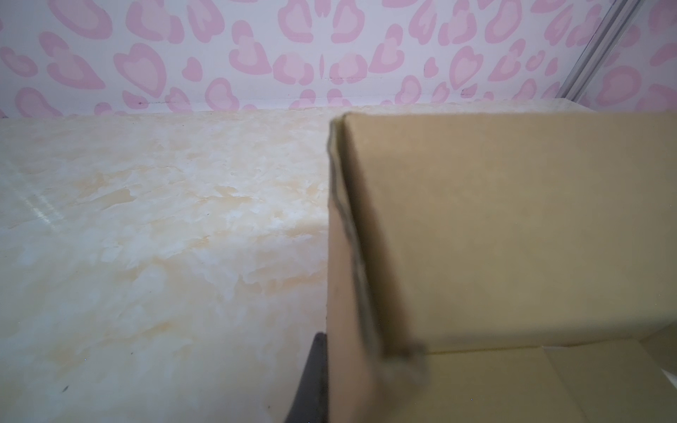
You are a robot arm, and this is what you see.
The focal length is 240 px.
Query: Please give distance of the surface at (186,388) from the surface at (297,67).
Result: 45.9 cm
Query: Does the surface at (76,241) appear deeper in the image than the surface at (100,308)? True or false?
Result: true
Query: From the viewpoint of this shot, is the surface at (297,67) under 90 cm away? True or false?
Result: true
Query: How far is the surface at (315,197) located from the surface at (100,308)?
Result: 19.8 cm
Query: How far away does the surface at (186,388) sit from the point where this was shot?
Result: 14.2 cm
